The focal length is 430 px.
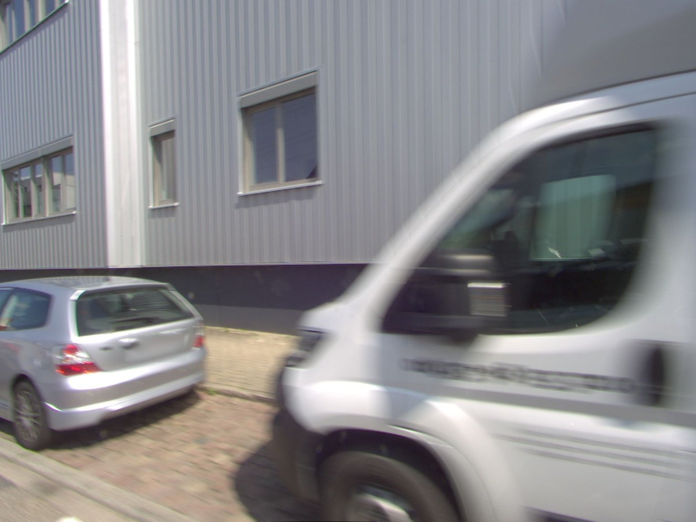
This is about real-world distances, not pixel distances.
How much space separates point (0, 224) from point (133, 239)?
6.39 m

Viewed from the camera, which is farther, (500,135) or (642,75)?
(500,135)

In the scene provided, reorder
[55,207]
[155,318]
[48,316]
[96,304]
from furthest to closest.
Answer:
[55,207] > [96,304] > [48,316] > [155,318]

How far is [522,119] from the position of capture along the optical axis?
5.56 ft

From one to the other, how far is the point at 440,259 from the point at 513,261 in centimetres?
27

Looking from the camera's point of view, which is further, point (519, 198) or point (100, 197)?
point (100, 197)

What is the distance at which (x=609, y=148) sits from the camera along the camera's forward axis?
152 centimetres

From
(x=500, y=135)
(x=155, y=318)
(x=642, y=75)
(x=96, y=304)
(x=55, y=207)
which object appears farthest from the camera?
(x=55, y=207)

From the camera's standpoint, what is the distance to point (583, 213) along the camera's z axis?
156 cm

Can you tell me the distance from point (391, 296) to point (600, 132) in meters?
0.98

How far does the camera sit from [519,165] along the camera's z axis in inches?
66.2

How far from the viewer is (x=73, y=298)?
3.67 m

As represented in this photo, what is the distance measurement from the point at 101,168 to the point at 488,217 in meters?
10.0

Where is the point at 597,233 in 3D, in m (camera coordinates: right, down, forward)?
(0.84, -0.09, 1.49)

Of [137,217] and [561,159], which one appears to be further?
[137,217]

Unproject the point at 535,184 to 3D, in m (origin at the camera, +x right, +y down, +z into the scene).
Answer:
(0.68, -0.27, 1.61)

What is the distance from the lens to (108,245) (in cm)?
916

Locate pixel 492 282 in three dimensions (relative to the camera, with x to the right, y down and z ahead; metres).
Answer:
(0.55, 0.08, 1.67)

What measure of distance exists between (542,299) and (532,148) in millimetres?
1971

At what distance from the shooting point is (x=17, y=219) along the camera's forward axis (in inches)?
477

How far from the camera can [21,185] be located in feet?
39.2

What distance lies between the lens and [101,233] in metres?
9.39

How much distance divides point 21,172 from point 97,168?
4.60 meters
